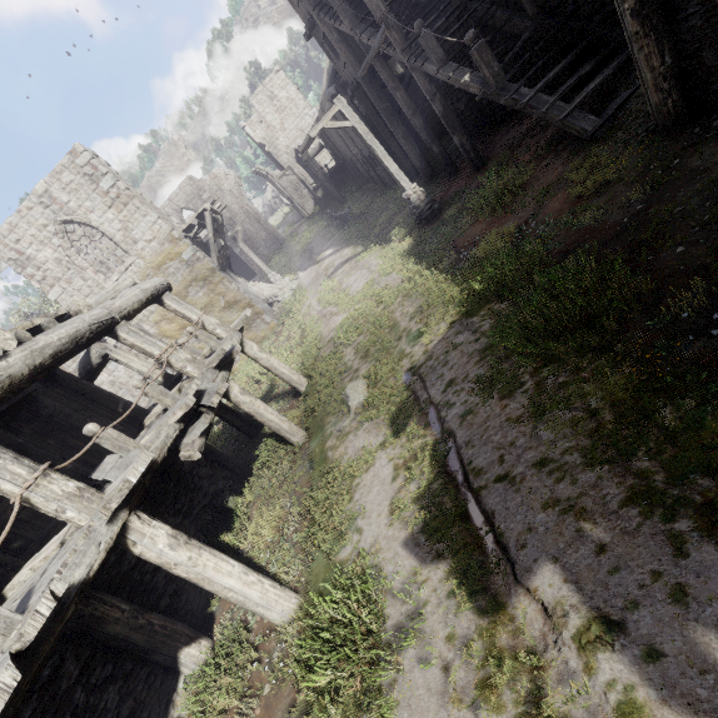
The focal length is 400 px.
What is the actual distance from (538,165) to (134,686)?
12885 mm

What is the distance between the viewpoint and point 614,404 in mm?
3869

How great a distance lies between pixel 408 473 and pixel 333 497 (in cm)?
163

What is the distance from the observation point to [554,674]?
2.75 m

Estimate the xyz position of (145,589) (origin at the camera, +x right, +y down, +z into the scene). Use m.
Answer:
(-3.60, 3.91, 6.69)

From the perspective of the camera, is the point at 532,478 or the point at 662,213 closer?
the point at 532,478

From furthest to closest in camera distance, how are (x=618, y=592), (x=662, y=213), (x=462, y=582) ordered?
1. (x=662, y=213)
2. (x=462, y=582)
3. (x=618, y=592)

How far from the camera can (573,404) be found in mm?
4190

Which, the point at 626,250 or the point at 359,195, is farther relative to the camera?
the point at 359,195

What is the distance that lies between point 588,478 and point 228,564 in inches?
174

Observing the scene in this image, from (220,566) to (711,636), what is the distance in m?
4.87

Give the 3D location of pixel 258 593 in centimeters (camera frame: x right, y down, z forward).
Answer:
(-133, 311, 525)

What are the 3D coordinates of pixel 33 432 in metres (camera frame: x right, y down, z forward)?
(-7.54, 1.70, 9.22)

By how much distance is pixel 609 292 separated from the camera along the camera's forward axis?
4.86 m

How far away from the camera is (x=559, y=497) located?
3608mm

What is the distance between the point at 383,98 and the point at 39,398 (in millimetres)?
16148

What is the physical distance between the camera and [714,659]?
2.24 metres

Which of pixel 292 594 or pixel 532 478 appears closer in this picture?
pixel 532 478

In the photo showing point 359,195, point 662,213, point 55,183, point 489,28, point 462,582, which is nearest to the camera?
point 462,582

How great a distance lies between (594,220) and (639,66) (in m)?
2.26

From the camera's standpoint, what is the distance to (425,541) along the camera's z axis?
14.4ft

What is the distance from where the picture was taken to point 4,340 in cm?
577

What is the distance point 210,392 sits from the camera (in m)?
7.44
